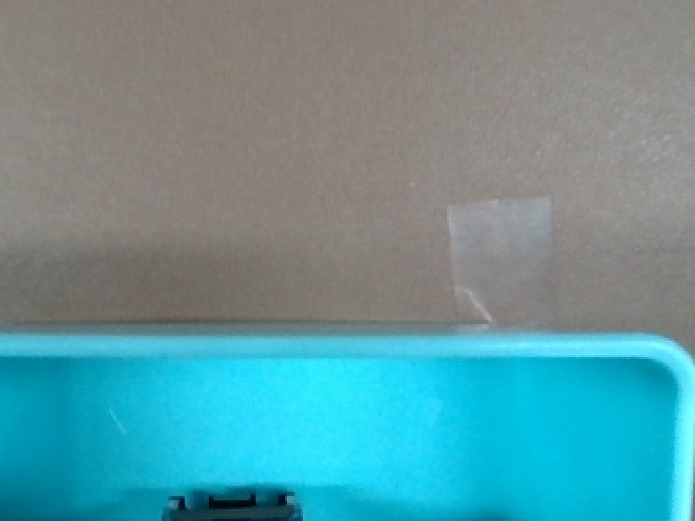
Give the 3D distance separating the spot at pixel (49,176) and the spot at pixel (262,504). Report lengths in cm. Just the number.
9.2

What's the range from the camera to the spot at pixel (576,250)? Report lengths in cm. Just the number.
18.1

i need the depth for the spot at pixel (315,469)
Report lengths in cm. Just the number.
17.9

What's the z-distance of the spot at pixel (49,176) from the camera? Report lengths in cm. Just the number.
17.2

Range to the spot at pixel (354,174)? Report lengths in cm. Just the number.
17.7

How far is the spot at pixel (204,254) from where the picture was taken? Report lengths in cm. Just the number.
17.5

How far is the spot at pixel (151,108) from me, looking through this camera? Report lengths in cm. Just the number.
17.4

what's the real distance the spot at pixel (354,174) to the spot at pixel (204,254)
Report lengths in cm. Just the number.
3.9

